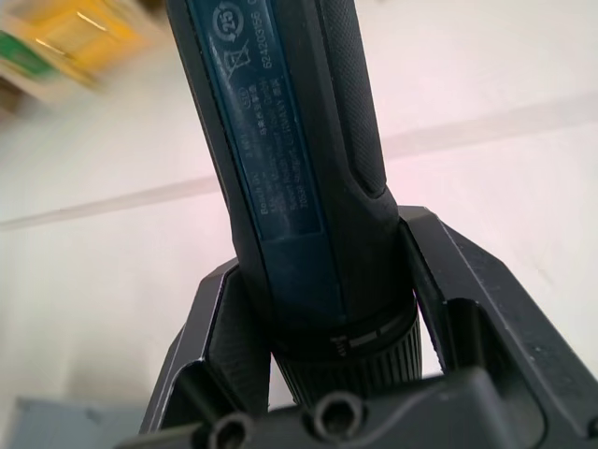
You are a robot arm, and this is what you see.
Estimate the distance from the camera to the spot at pixel (274, 298). Answer: approx. 7.2 centimeters
distance camera the spot at pixel (260, 29) Answer: approx. 5.9 centimeters
Checking: how far is the spot at pixel (247, 327) from my camera right now? Answer: approx. 7.5 centimeters
